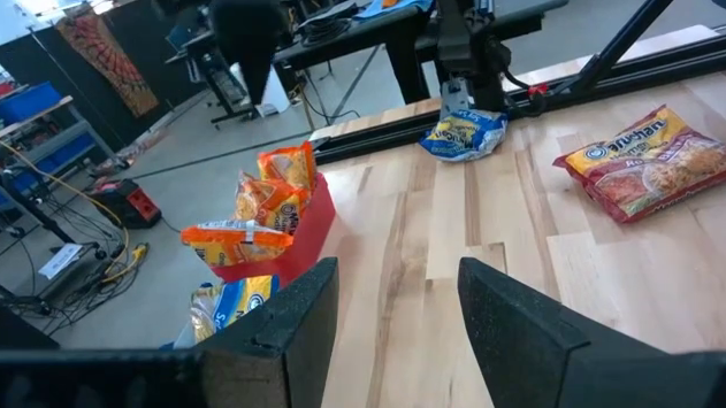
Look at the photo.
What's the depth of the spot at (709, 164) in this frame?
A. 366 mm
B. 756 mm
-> A
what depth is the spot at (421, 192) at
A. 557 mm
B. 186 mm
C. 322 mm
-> A
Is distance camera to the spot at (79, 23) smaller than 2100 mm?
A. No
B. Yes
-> A
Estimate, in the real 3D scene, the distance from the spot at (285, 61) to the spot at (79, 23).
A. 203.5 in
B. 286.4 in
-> A
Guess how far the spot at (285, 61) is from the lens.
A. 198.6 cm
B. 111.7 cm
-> B
